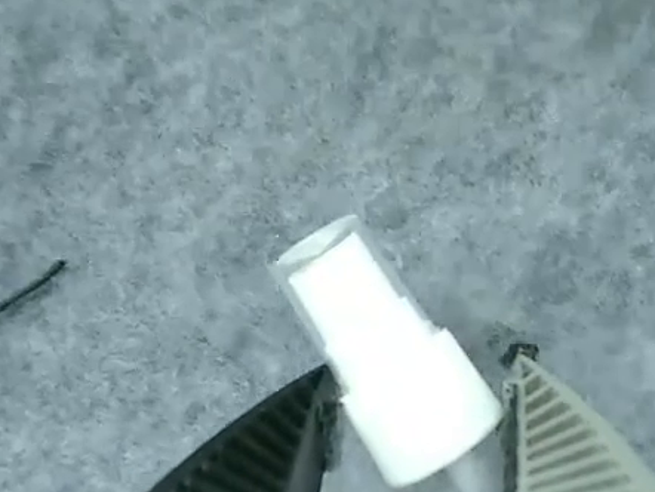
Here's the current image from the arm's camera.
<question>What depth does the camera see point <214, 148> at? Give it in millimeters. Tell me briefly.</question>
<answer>Seen from the camera, point <214, 148> lies at a depth of 147 mm.</answer>
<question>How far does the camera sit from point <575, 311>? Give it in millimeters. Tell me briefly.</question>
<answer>From the viewpoint of this photo, point <575, 311> is 136 mm away.</answer>
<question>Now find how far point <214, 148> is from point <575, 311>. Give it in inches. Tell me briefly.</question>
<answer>The straight-line distance between point <575, 311> and point <214, 148> is 3.3 in.</answer>
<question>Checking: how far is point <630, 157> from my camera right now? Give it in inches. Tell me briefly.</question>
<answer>The range from the camera to point <630, 157> is 5.0 in.</answer>
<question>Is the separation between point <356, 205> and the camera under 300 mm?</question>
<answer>Yes</answer>
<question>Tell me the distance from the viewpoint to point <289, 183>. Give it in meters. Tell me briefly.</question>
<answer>Point <289, 183> appears at a camera distance of 0.145 m.</answer>
